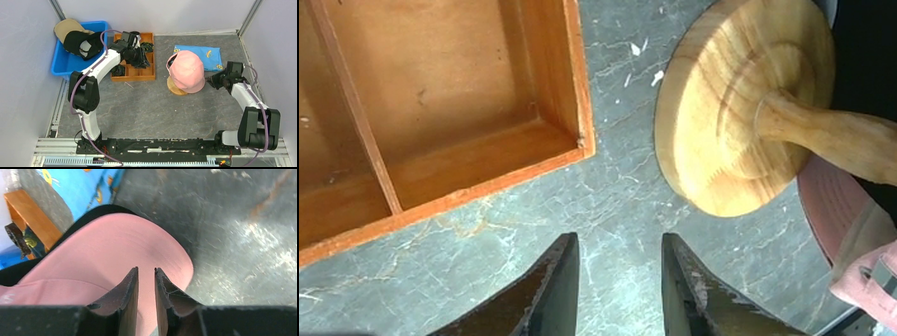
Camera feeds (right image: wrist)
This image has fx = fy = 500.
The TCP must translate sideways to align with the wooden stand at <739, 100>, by 7.3 centimeters to the right.
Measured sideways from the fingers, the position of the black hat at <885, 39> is 16.0 centimeters to the right.
